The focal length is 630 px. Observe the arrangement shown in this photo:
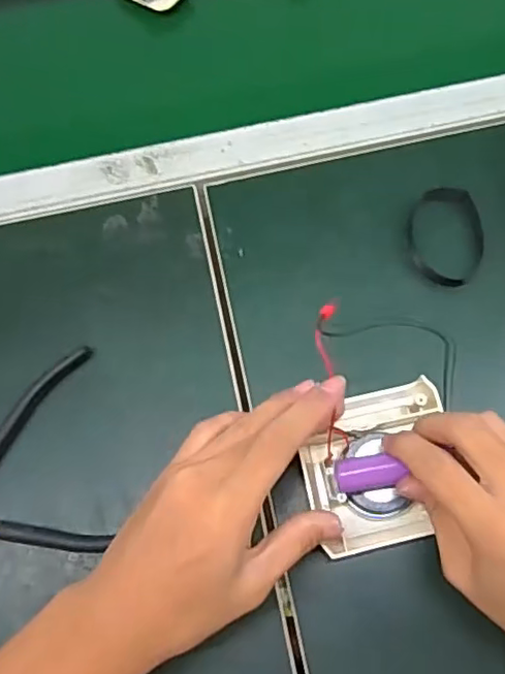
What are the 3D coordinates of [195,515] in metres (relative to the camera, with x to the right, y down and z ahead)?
(-0.025, 0.081, 0.298)

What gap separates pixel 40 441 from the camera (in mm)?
424

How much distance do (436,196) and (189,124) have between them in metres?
0.317

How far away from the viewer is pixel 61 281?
45.7 cm

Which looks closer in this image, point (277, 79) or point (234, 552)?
point (234, 552)

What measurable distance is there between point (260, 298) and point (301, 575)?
7.10 inches

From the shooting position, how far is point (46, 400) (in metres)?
0.431

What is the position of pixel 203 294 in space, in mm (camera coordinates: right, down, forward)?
(-33, -31, 446)

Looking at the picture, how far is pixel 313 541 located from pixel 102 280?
0.776ft

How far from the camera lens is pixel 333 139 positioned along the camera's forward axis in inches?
18.60

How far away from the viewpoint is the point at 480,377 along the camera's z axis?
1.334 feet

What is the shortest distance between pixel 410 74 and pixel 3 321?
1.493 feet

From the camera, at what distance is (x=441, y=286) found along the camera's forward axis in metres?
0.430

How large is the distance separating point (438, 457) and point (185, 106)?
467 mm

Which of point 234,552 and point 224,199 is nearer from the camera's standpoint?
point 234,552

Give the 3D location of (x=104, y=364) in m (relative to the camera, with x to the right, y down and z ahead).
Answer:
(-0.099, 0.018, 0.440)

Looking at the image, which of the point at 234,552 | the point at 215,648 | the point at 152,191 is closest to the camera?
the point at 234,552

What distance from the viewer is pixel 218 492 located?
11.78 inches

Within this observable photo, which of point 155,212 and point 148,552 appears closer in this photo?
point 148,552

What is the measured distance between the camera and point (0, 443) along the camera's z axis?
0.422 m

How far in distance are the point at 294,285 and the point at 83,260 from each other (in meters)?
0.153

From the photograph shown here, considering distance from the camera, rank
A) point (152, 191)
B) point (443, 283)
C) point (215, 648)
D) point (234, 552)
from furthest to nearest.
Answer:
point (152, 191) > point (443, 283) > point (215, 648) > point (234, 552)

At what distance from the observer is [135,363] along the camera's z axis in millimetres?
440
